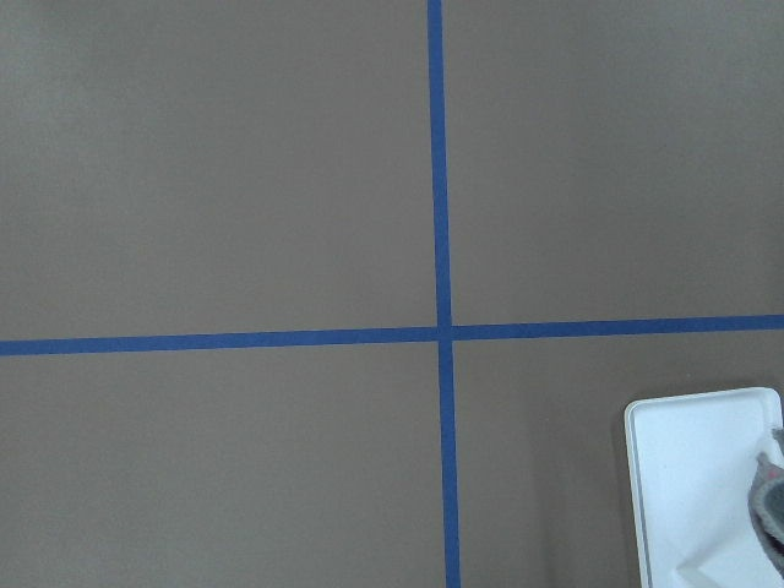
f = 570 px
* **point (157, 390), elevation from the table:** 0 mm
